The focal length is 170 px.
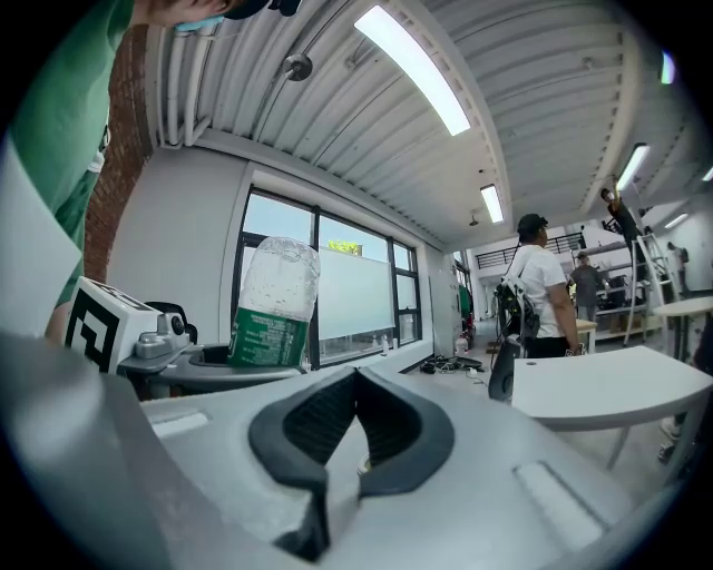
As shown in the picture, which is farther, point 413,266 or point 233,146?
point 413,266

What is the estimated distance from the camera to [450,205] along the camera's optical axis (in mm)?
2660

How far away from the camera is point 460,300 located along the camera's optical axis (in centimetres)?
407.7

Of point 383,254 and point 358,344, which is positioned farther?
point 383,254

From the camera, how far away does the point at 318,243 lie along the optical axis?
7.079ft

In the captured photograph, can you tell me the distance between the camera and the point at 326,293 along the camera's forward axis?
87.73 inches

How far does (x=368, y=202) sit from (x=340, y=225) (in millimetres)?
568

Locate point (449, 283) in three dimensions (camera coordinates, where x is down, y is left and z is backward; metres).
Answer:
(-0.025, -1.941, -3.241)

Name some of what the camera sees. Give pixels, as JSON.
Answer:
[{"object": "white shirt", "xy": [540, 294]}]

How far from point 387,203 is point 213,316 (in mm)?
2859

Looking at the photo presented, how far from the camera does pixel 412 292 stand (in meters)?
3.662

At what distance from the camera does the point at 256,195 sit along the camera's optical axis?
173.2 cm

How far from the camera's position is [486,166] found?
5.407 ft

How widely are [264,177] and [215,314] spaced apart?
152.7 cm

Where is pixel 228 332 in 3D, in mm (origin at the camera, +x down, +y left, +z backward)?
(396, 1052, -1171)

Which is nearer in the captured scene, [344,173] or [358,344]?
[344,173]

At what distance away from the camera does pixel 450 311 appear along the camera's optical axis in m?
3.122

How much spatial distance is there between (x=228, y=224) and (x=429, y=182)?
257.0cm
